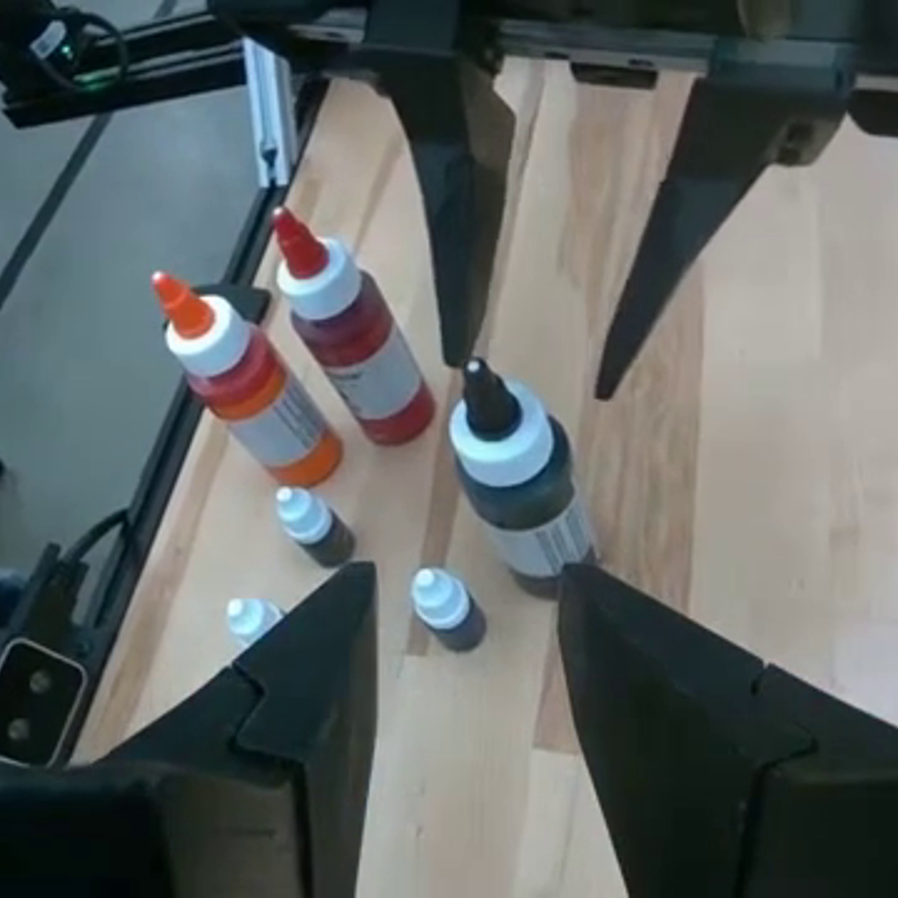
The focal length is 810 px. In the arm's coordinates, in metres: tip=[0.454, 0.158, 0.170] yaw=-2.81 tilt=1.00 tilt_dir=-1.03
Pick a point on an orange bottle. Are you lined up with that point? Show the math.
Orange bottle: pixel (245, 387)
Where the gripper would land if lowered vertically: (604, 831)
Gap right in the picture ≈ -0.103 m
Gap up in the picture ≈ 0.144 m
Picture right, in the arm's axes = (cos(yaw), sin(yaw)) = (cos(-2.81), sin(-2.81)) = (-0.946, -0.326)
Picture up, in the arm's axes = (-sin(yaw), cos(yaw)) = (0.326, -0.946)
Move = gap right × picture right + gap up × picture up = -0.103 × (-0.946, -0.326) + 0.144 × (0.326, -0.946) = (0.144, -0.103) m
Goal = tip + move = (0.454, 0.158) + (0.144, -0.103) = (0.598, 0.055) m
Distance to move = √(0.144² + (-0.103)²) = 0.177 m
Lined up (within 0.02 m)? 0.177 ≥ 0.02, so no
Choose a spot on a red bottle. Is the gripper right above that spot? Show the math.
Red bottle: pixel (352, 337)
Where the gripper would land if lowered vertically: (604, 831)
Gap right in the picture ≈ -0.061 m
Gap up in the picture ≈ 0.157 m
Picture right, in the arm's axes = (cos(yaw), sin(yaw)) = (cos(-2.81), sin(-2.81)) = (-0.946, -0.326)
Picture up, in the arm's axes = (-sin(yaw), cos(yaw)) = (0.326, -0.946)
Move = gap right × picture right + gap up × picture up = -0.061 × (-0.946, -0.326) + 0.157 × (0.326, -0.946) = (0.109, -0.129) m
Goal = tip + move = (0.454, 0.158) + (0.109, -0.129) = (0.563, 0.029) m
Distance to move = √(0.109² + (-0.129)²) = 0.169 m
Lined up (within 0.02 m)? 0.169 ≥ 0.02, so no
